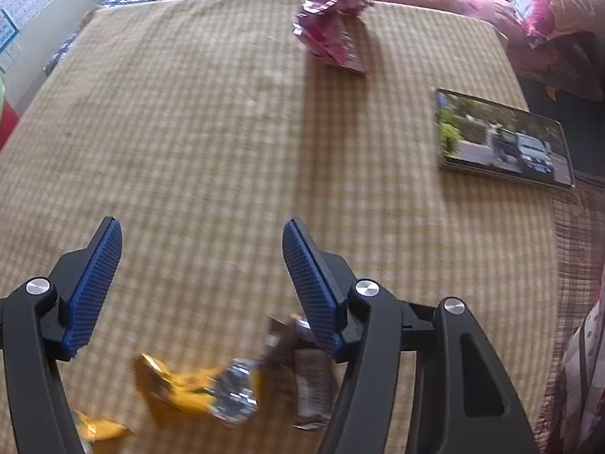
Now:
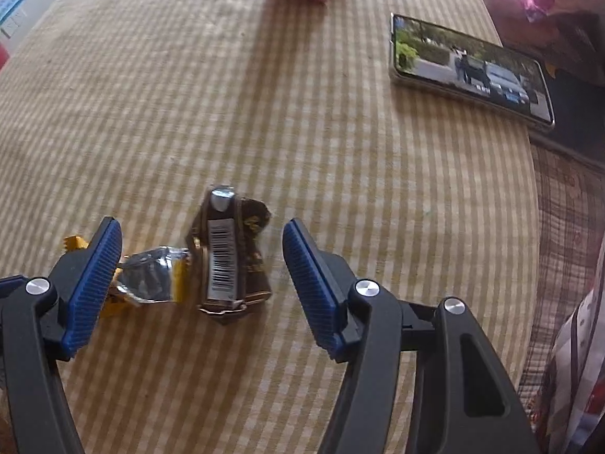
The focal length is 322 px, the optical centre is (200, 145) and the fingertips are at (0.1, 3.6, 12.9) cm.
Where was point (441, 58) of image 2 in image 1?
[480, 136]
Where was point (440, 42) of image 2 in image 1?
[478, 117]
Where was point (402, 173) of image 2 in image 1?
[451, 263]
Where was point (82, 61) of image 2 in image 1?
[109, 138]
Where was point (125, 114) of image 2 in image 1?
[170, 210]
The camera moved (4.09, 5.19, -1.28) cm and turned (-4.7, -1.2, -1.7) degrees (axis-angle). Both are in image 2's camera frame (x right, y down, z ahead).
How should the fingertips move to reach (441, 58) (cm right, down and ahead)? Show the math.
Match in image 1: (480, 136)
Lens distortion: too large to triangulate
Depth by eye ≈ 18.9 cm
Right of the camera ≈ 18.5 cm
Down from the camera ≈ -6.7 cm
From the fingertips = (right, down, depth) - fingertips = (18.5, -6.7, 18.9) - (0.1, 3.6, 12.9) = (18.4, -10.3, 6.0) cm
Would closing now pinch that exact spot? no
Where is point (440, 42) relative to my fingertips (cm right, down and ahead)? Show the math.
Match in image 1: (478, 117)
Lens distortion: too large to triangulate
Depth by eye ≈ 19.7 cm
Right of the camera ≈ 19.4 cm
Down from the camera ≈ -8.4 cm
From the fingertips = (right, down, depth) - fingertips = (19.4, -8.4, 19.7) - (0.1, 3.6, 12.9) = (19.3, -12.0, 6.8) cm
Would closing now pinch that exact spot? no
